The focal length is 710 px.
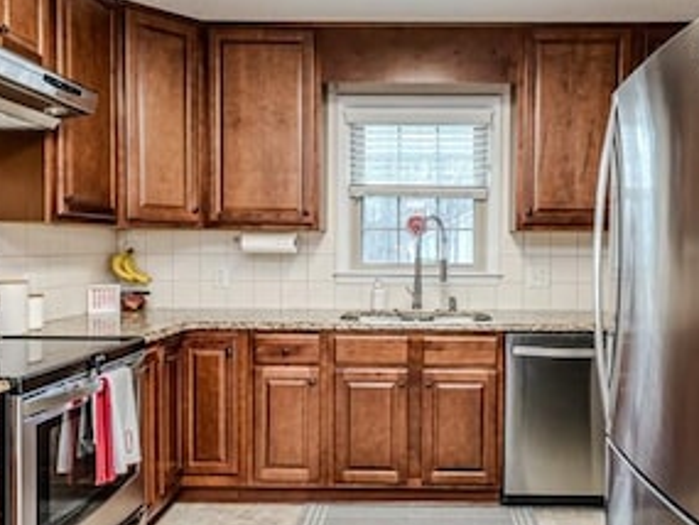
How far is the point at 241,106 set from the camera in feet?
11.9

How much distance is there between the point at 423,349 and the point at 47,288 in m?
1.72

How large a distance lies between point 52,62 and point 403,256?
1.95 m

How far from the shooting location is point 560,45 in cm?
345

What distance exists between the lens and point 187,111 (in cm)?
358

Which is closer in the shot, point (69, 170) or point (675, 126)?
point (675, 126)

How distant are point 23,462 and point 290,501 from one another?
170 cm

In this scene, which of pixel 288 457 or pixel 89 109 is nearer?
pixel 89 109

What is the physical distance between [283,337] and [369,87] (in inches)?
55.8

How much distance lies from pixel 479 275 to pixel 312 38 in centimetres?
151

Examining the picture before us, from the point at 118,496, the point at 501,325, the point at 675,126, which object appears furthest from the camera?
the point at 501,325

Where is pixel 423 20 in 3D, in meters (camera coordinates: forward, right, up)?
(3.50, 0.38, 1.19)

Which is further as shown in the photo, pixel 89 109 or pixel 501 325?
pixel 501 325

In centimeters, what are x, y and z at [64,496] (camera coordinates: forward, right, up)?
(220, -83, -69)

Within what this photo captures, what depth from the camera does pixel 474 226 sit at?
387cm

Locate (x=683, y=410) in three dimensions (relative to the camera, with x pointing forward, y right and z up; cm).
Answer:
(135, 66, -29)

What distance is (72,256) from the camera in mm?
3553

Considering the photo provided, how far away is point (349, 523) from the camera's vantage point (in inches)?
124

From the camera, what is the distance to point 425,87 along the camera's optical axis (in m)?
3.73

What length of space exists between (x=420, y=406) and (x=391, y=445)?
234 mm

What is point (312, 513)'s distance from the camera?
3287 mm

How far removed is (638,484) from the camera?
5.29 ft

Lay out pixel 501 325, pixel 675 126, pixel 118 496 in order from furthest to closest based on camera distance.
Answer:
pixel 501 325 > pixel 118 496 > pixel 675 126
